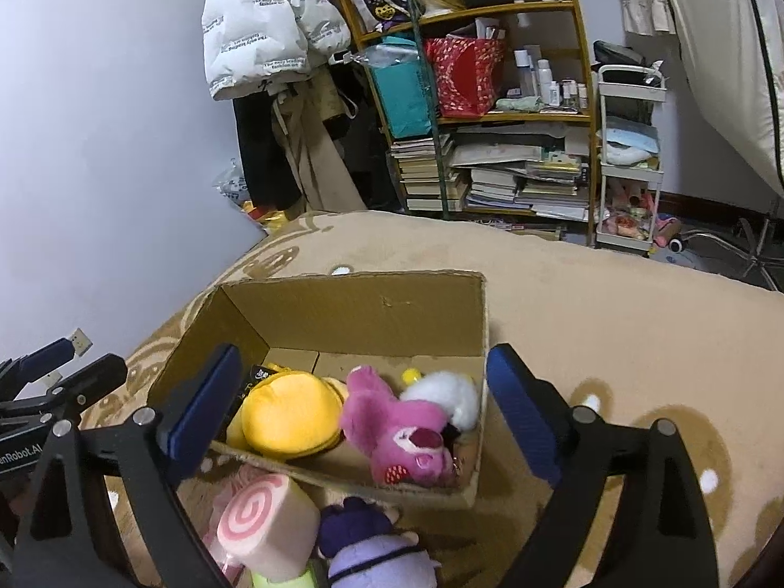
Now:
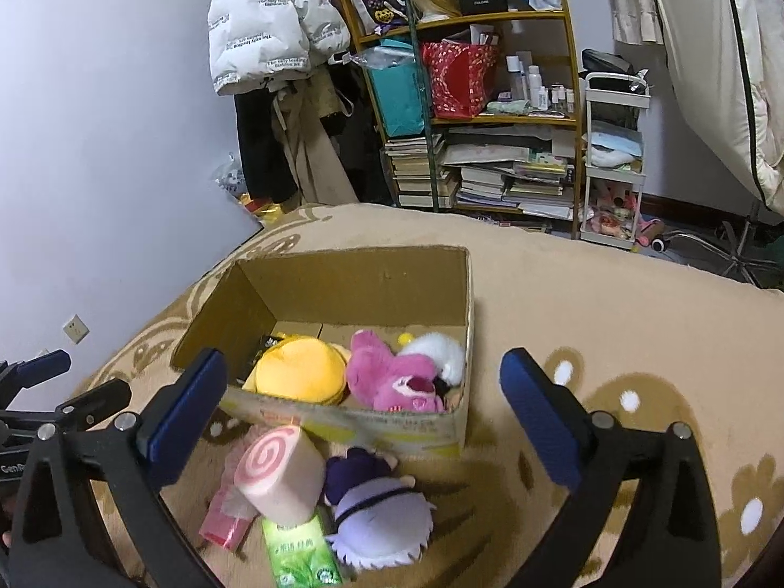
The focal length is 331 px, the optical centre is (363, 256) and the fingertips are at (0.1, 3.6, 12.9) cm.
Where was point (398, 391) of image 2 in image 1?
[400, 445]
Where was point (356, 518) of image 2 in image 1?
[350, 581]
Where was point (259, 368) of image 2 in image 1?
[246, 407]
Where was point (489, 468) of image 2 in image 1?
[502, 521]
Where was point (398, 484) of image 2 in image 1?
[398, 543]
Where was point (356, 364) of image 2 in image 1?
[352, 410]
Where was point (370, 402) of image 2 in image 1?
[368, 455]
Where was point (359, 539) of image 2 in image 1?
out of view
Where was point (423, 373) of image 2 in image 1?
[429, 424]
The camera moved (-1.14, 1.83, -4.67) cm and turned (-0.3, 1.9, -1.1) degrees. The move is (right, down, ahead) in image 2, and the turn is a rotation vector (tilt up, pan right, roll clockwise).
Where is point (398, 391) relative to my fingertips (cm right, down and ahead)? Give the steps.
In image 1: (400, 445)
Lens distortion: too large to triangulate
Estimated depth ≈ 23.3 cm
Right of the camera ≈ 2.6 cm
Down from the camera ≈ 10.2 cm
From the fingertips = (right, down, depth) - fingertips = (2.6, 10.2, 23.3) - (0.1, 3.6, 12.9) = (2.5, 6.6, 10.4) cm
If I closed now, would that point be between the fingertips? no
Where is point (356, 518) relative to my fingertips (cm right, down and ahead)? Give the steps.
In image 1: (350, 581)
Lens distortion: too large to triangulate
Estimated depth ≈ 17.5 cm
Right of the camera ≈ -0.5 cm
Down from the camera ≈ 18.1 cm
From the fingertips = (right, down, depth) - fingertips = (-0.5, 18.1, 17.5) - (0.1, 3.6, 12.9) = (-0.6, 14.5, 4.6) cm
If I closed now, would that point be between the fingertips? no
